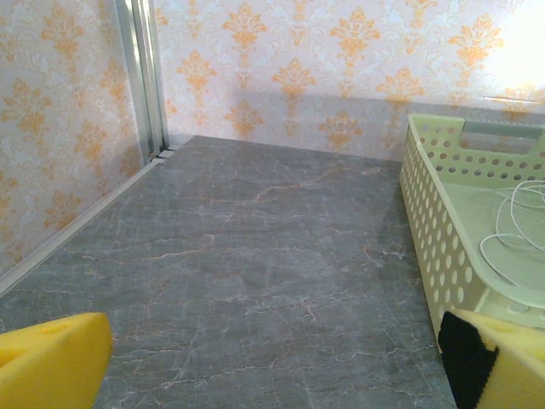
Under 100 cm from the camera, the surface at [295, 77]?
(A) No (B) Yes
(B) Yes
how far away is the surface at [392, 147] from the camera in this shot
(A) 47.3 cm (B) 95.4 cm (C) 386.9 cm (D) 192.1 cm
(A) 47.3 cm
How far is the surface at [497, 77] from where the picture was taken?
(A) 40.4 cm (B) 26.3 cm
(A) 40.4 cm
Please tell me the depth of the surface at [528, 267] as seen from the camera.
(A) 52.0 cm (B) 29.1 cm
(B) 29.1 cm
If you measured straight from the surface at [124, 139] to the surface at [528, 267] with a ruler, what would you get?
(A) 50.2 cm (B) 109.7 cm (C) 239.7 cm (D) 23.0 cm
(A) 50.2 cm
